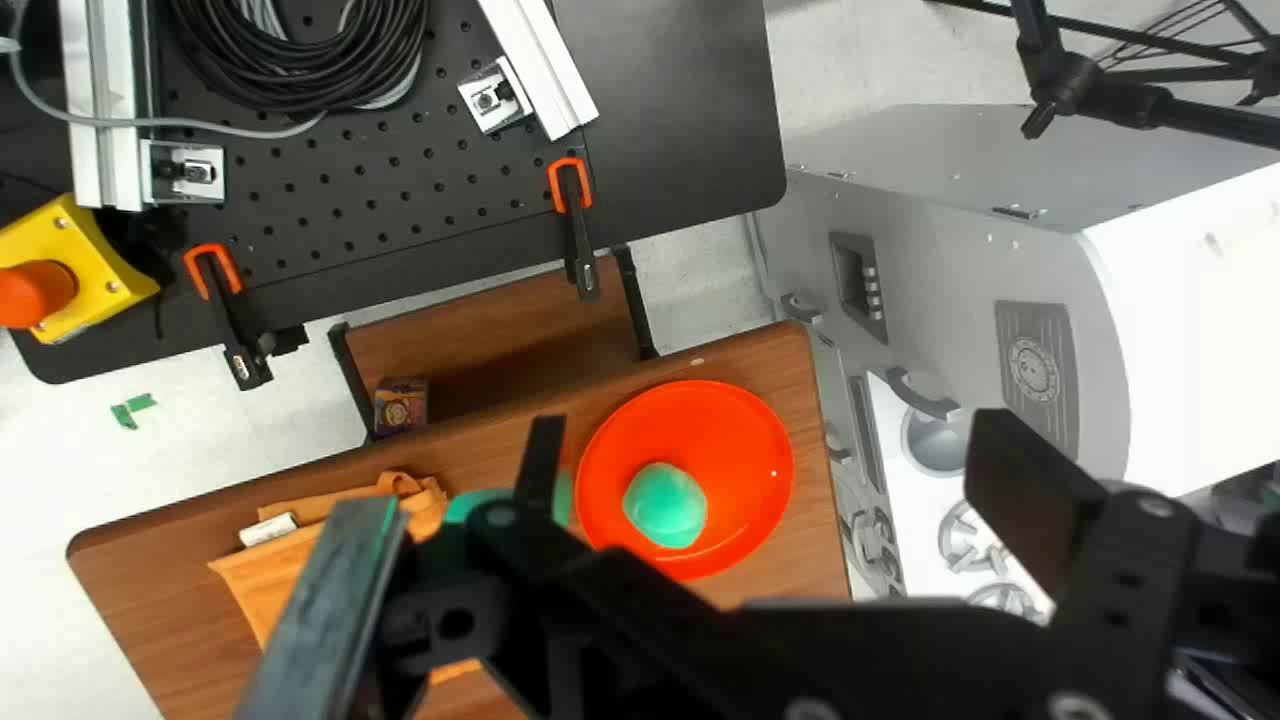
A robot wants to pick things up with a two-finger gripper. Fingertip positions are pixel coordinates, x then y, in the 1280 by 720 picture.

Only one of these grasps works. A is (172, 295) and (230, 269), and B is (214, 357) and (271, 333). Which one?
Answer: B

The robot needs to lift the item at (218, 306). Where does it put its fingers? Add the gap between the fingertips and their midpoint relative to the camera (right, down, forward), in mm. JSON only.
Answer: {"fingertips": [[208, 321], [251, 309]], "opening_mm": 32, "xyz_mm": [-305, -36, 544]}

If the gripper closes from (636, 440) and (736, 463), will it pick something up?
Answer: No

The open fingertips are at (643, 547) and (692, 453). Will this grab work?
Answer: Yes

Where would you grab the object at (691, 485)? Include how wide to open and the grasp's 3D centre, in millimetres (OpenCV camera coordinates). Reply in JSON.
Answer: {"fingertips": [[617, 522], [710, 481]], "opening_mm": 80, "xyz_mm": [17, 110, 579]}

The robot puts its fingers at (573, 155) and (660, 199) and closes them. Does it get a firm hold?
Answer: No

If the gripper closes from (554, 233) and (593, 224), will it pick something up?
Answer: Yes

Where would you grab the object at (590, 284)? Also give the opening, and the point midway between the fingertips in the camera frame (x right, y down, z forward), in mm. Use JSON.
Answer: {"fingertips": [[550, 232], [598, 224]], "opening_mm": 38, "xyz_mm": [-52, -104, 566]}

